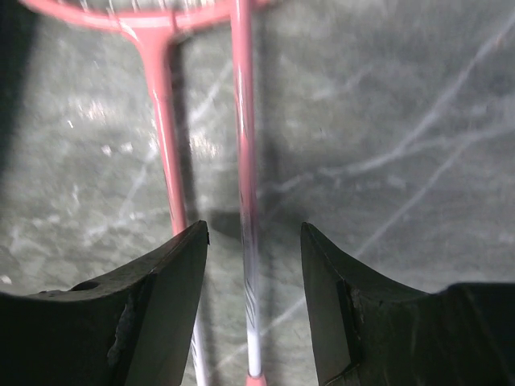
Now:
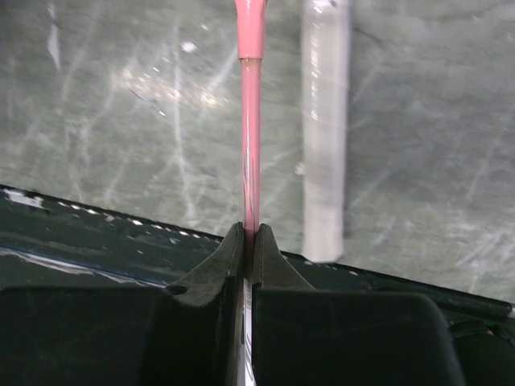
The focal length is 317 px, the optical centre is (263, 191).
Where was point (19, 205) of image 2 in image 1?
out of view
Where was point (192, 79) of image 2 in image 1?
out of view
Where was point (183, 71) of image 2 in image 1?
out of view
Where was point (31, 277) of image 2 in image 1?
out of view
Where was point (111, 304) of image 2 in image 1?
on the gripper
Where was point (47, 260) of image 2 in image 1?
out of view
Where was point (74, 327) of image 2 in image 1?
on the gripper
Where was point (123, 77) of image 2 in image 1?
out of view
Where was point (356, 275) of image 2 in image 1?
out of view
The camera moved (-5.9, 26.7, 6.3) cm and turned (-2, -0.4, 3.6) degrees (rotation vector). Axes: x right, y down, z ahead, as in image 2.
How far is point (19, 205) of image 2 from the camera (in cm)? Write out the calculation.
Same point in image 1: out of view, so can't triangulate
Depth ≈ 25.9 cm
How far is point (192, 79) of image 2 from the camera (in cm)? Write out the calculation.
Same point in image 1: out of view, so can't triangulate
Depth ≈ 20.0 cm
